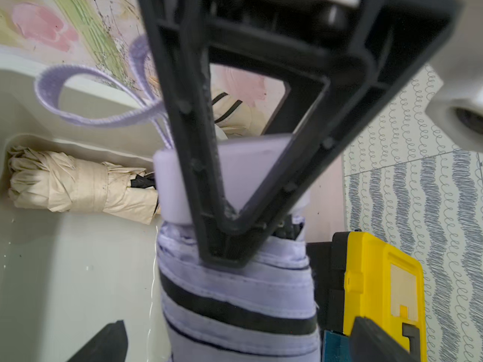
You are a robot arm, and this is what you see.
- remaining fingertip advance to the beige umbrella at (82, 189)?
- 169 millimeters.
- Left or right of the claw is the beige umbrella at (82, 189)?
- Left.
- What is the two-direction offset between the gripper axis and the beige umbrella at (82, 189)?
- Left 161 millimeters, then down 27 millimeters.
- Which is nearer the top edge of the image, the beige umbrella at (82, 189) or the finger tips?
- The beige umbrella at (82, 189).
